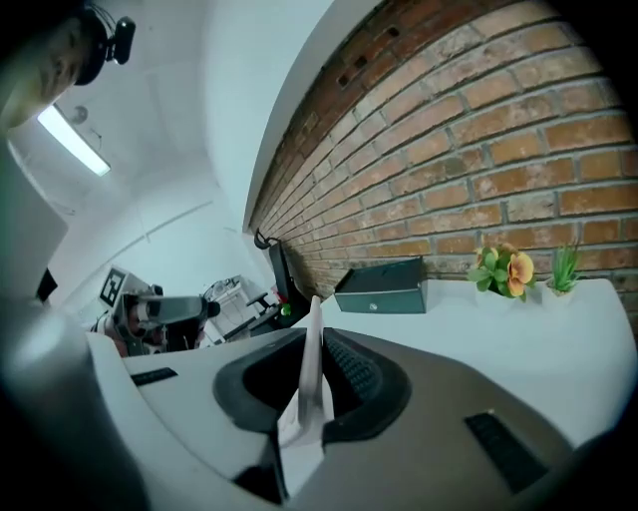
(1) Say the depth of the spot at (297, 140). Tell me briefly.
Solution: From where the picture was taken, the spot at (297, 140) is about 57.4 cm away.
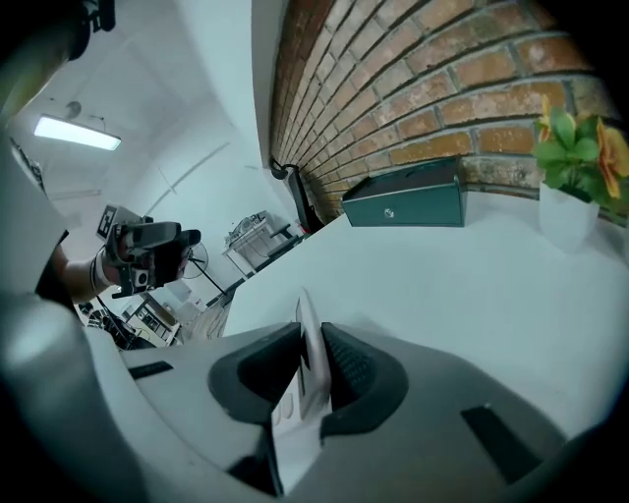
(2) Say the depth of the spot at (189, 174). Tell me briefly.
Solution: From where the picture was taken, the spot at (189, 174) is about 199.2 cm away.
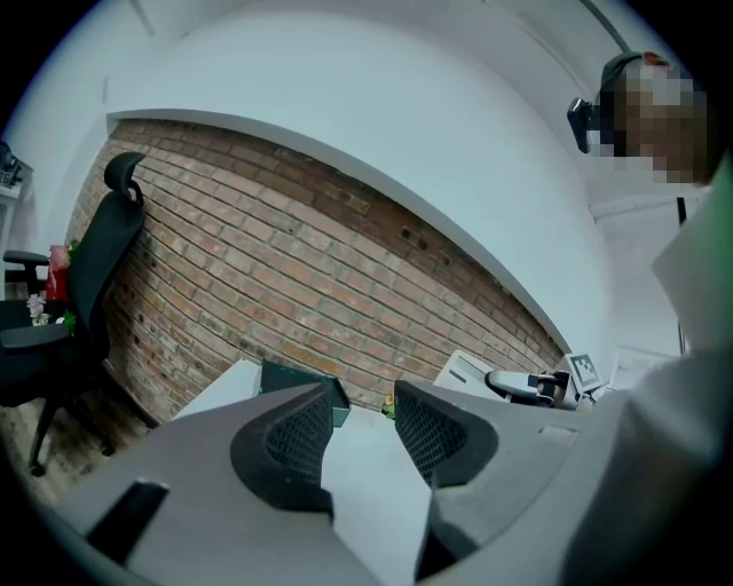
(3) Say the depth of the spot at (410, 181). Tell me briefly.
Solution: From where the picture was taken, the spot at (410, 181) is about 44.4 cm away.
